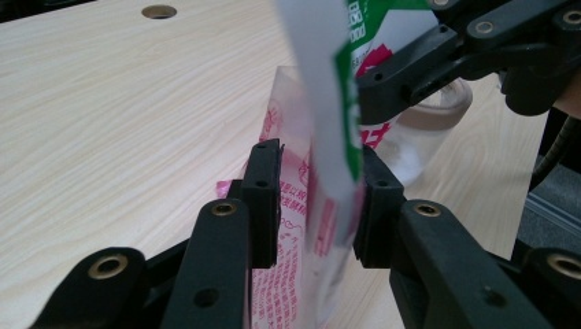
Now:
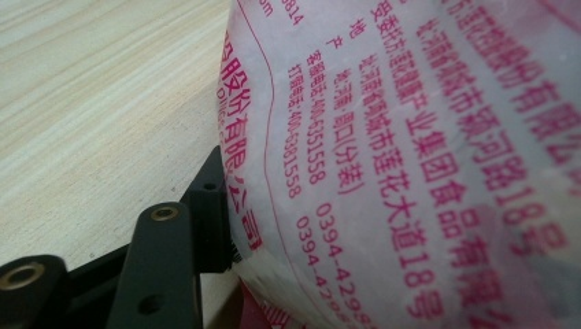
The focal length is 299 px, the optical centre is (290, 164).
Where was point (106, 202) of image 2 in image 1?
hidden
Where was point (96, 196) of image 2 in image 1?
hidden
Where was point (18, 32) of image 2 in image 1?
[177, 164]
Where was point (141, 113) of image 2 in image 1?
hidden
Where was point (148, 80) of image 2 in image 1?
hidden
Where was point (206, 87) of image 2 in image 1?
hidden
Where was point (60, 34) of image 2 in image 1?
[196, 164]
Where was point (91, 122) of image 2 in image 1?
hidden
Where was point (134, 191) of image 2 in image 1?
hidden
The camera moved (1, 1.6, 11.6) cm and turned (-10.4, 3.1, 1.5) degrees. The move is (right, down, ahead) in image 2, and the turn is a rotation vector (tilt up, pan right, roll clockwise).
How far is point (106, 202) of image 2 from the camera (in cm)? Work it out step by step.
Same point in image 1: hidden, so can't triangulate
Depth by eye ≈ 10.3 cm
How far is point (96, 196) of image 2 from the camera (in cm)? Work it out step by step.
Same point in image 1: hidden, so can't triangulate
Depth by eye ≈ 10.3 cm
